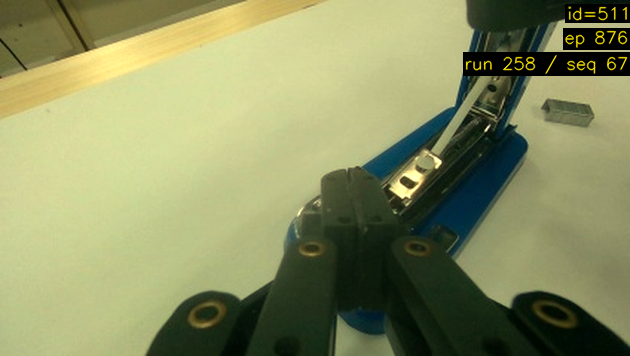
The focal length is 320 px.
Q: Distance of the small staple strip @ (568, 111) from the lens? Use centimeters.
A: 19.0 centimetres.
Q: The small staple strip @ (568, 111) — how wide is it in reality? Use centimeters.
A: 1.5 centimetres.
